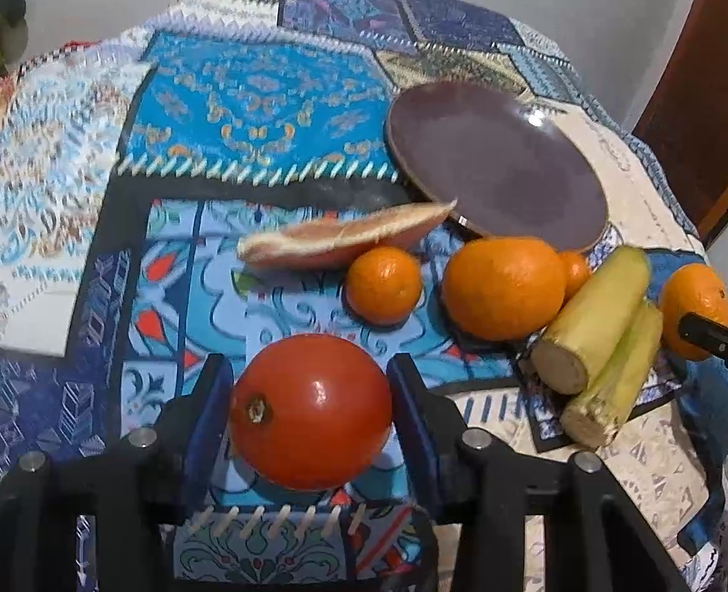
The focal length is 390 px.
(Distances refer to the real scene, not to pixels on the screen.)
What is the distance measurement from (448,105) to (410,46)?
0.245 meters

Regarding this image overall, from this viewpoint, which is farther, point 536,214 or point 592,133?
point 592,133

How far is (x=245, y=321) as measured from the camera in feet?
0.563

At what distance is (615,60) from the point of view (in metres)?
1.454

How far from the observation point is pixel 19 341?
0.145 m

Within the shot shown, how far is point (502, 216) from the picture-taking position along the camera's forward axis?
0.253 metres

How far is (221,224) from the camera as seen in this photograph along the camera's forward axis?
0.647ft

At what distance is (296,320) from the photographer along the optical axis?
18.0cm

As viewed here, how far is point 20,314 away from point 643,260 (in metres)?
0.361

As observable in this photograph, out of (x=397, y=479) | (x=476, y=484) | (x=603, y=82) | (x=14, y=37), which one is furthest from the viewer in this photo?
(x=603, y=82)

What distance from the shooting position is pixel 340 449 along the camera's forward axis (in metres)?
0.096

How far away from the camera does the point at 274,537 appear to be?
12.4 cm

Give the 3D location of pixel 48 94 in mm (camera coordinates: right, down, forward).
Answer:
(-231, -147, 189)

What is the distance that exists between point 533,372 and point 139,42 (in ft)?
1.512

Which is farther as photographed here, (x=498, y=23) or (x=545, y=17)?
(x=545, y=17)

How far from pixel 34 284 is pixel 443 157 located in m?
0.286

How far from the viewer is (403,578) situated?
12.1 cm

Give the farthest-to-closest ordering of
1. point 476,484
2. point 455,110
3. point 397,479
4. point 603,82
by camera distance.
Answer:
point 603,82 → point 455,110 → point 397,479 → point 476,484

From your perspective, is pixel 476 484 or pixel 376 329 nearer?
pixel 476 484

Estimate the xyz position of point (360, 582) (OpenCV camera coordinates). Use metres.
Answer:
(0.003, 0.108, 0.118)

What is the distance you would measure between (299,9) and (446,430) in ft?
1.778

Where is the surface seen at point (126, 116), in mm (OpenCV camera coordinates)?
(-160, -122, 210)

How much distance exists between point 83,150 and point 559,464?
0.936 feet
